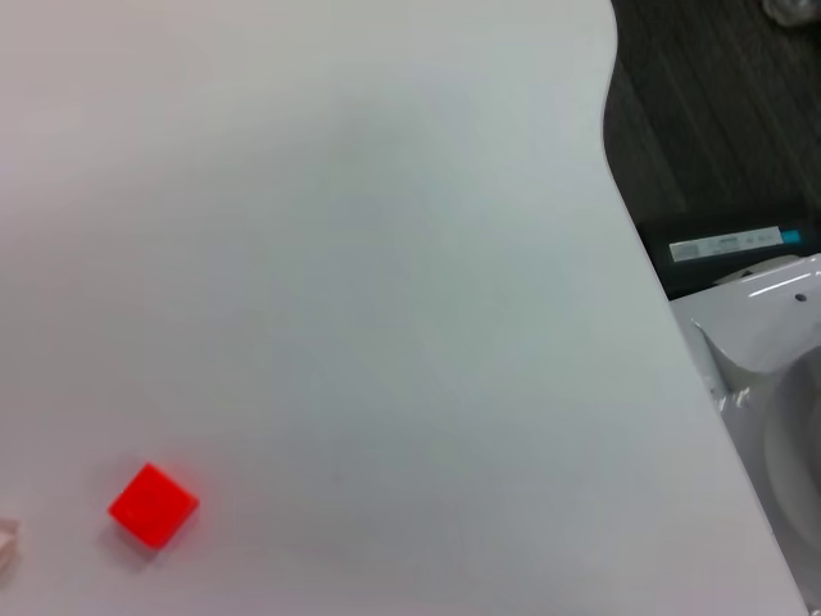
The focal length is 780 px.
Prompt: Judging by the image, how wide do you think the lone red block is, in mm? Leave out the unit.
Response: 16

